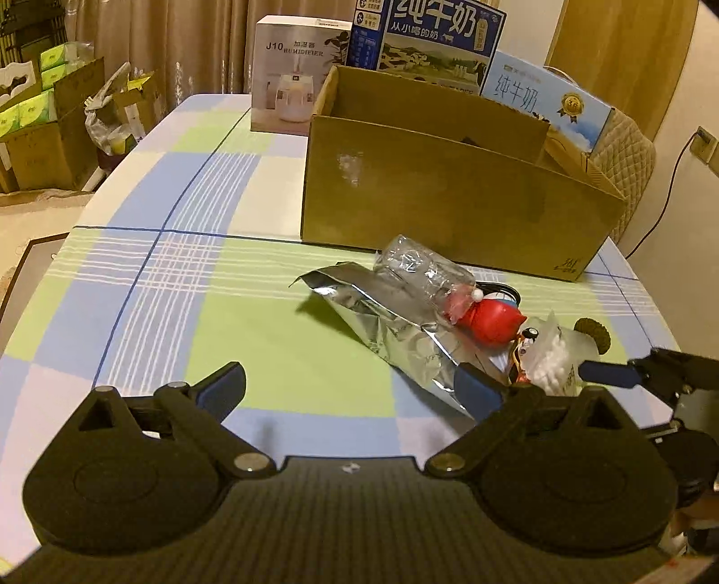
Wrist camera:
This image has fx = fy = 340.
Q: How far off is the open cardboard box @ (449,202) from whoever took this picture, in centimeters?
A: 27.7
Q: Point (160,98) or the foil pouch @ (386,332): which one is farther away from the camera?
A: point (160,98)
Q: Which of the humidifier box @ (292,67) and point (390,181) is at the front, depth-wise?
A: point (390,181)
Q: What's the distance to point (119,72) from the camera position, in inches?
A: 28.6
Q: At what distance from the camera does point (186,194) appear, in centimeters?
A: 34.4
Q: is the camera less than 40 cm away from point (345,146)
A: Yes.
